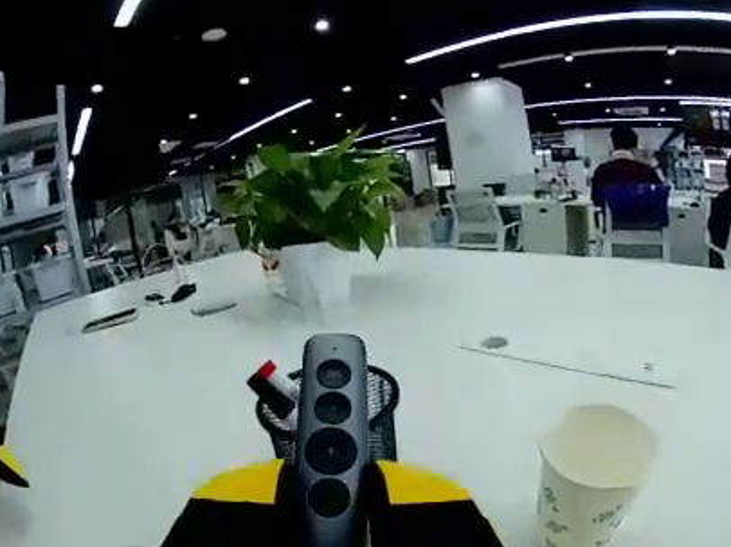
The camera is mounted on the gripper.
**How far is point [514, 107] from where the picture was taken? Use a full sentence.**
The estimated depth of point [514, 107] from the camera is 4.86 meters.

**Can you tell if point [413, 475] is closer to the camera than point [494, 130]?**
yes

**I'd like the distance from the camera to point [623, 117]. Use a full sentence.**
In camera coordinates, point [623, 117] has a depth of 5.00 meters.

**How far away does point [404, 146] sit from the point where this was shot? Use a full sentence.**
From the viewpoint of this photo, point [404, 146] is 5.42 meters away.

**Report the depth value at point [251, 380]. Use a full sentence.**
Along the camera's viewing axis, point [251, 380] is 0.23 meters out.

